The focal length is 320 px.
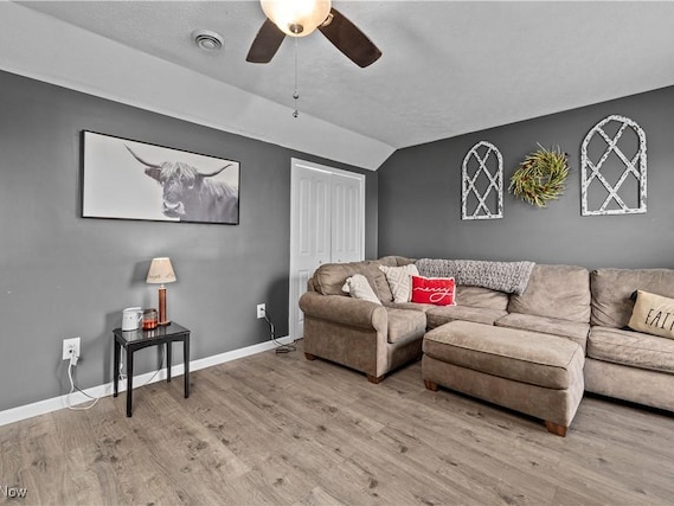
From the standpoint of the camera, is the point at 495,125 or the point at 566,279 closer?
the point at 566,279

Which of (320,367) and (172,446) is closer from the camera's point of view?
(172,446)

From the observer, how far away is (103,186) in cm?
233

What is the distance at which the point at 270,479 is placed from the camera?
1.54 metres

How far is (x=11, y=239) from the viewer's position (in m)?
2.02

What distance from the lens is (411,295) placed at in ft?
11.4

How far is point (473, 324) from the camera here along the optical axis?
2.51 meters

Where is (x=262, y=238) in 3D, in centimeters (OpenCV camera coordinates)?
(-78, -15, 335)

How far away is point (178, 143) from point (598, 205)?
385 centimetres

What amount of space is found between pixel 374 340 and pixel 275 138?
229cm

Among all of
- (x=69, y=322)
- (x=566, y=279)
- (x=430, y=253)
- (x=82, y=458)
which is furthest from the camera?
(x=430, y=253)

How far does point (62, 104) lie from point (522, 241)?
164 inches

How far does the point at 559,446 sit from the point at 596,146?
8.77ft

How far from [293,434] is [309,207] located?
8.23ft

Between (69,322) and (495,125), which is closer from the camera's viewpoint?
(69,322)

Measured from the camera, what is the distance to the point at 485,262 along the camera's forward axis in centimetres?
343

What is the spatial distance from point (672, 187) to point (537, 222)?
3.31 ft

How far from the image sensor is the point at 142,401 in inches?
89.8

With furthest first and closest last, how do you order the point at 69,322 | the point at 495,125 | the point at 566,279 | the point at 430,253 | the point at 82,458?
the point at 430,253, the point at 495,125, the point at 566,279, the point at 69,322, the point at 82,458

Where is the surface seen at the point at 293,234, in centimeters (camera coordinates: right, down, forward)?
(-50, -21, 363)

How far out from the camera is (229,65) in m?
2.35

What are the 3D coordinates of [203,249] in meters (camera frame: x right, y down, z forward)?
(-1.21, -0.03, 2.90)

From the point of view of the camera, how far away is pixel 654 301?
2333 millimetres
